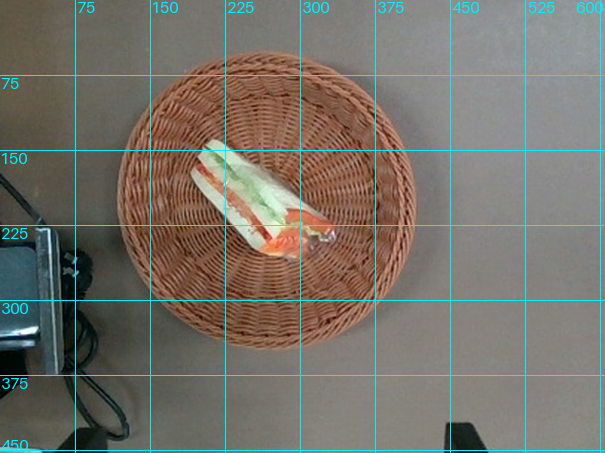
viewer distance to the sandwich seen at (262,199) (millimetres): 515
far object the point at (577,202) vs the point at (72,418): point at (72,418)
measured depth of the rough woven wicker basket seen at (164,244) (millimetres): 616
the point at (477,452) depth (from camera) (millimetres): 125
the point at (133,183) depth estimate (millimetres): 586
